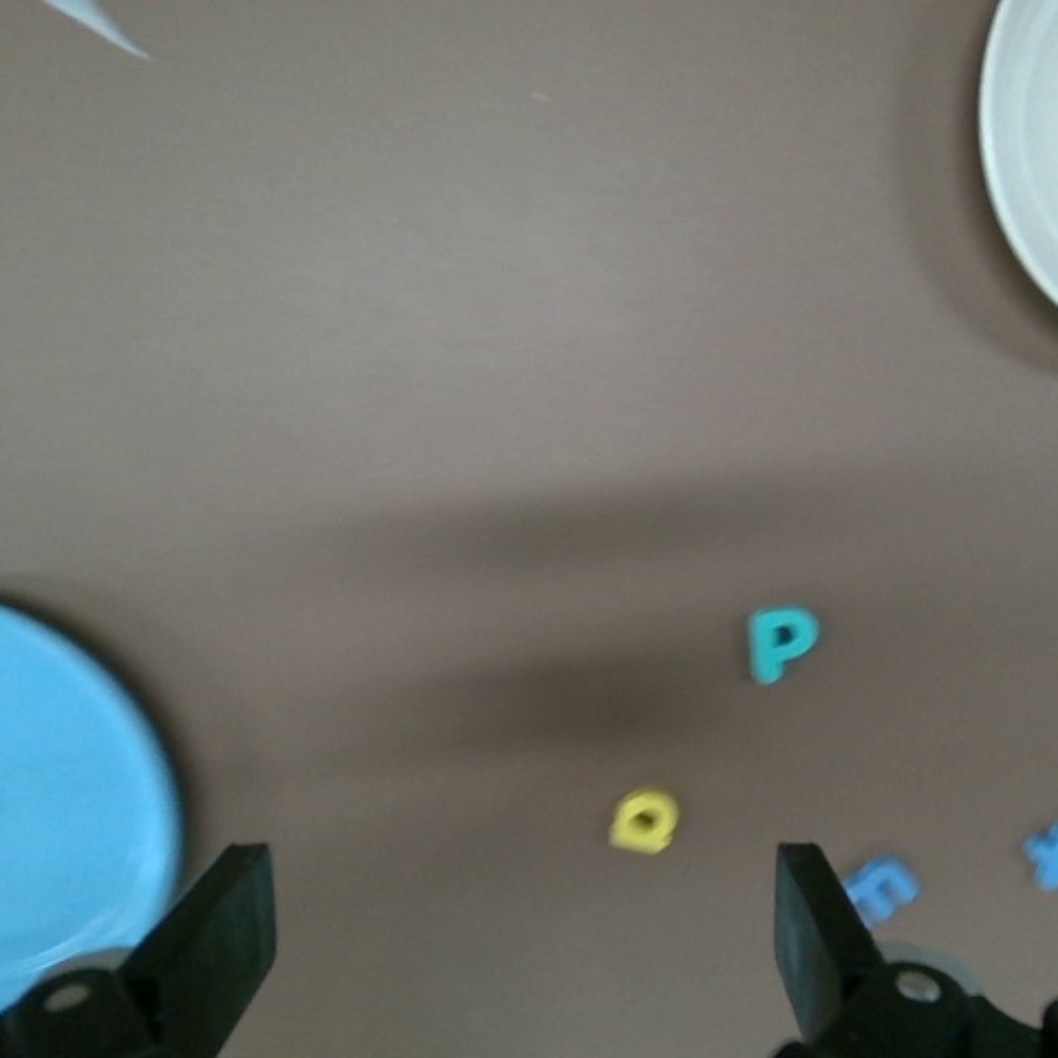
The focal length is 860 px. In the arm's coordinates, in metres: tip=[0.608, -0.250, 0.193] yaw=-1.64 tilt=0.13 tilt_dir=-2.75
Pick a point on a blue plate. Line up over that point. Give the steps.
Blue plate: at (23, 787)
Spot straight below the gripper: (528, 592)
Error right in the picture ≈ -0.212 m
Error up in the picture ≈ -0.073 m
Picture right, in the arm's axes = (cos(yaw), sin(yaw)) = (cos(-1.64), sin(-1.64)) = (-0.069, -0.998)
Picture up, in the arm's axes = (-sin(yaw), cos(yaw)) = (0.998, -0.069)
Move = error right * picture right + error up * picture up = -0.212 * (-0.069, -0.998) + (-0.073) * (0.998, -0.069) = (-0.058, 0.217) m
Target = tip + move = (0.608, -0.250) + (-0.058, 0.217) = (0.550, -0.033) m
Distance to move = sqrt((-0.058)^2 + 0.217^2) = 0.225 m
Lined up to begin with (within 0.02 m)? 0.225 >= 0.02, so no
